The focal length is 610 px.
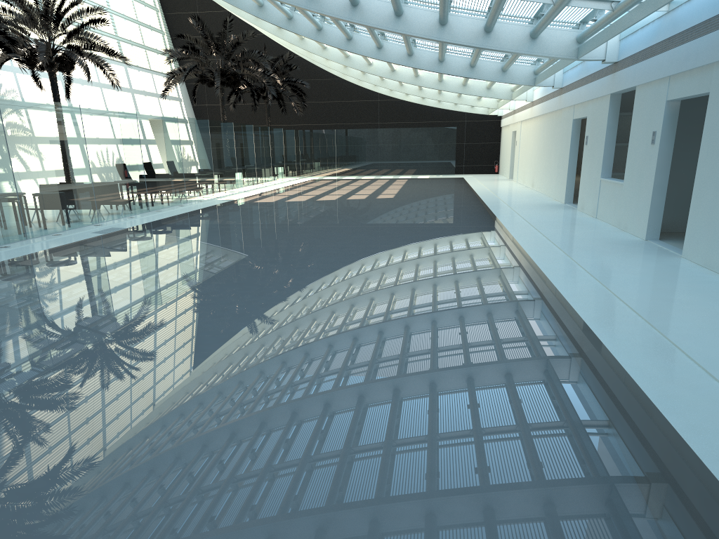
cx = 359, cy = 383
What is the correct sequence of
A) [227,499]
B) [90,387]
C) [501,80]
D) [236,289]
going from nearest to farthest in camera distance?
1. [227,499]
2. [90,387]
3. [236,289]
4. [501,80]

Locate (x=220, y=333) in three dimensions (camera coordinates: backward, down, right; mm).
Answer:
(-5951, -483, -1348)

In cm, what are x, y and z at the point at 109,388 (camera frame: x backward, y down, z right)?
(-462, 4, -188)

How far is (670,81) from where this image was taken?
9.89 meters

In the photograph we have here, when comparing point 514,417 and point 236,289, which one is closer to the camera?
point 514,417

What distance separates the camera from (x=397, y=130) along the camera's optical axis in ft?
117

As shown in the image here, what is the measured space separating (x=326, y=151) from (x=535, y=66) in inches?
786

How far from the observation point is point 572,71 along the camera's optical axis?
1701 cm

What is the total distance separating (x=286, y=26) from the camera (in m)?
18.7

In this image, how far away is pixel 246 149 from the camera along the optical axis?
26294 mm

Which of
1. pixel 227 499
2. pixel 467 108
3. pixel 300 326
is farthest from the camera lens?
pixel 467 108

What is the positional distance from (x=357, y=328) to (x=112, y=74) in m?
20.3

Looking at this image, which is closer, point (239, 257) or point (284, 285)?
point (284, 285)

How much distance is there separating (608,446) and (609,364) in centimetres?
153

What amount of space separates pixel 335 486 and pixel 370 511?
30cm

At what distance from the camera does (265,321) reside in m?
6.36

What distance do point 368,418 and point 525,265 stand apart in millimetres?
5890

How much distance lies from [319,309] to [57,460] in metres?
3.73

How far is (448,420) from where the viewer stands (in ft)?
13.1

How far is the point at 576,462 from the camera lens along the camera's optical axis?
11.2ft

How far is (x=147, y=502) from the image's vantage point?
3109 millimetres

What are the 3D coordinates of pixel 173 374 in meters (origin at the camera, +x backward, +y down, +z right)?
(-4.89, -0.07, -1.49)

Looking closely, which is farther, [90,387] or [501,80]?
[501,80]
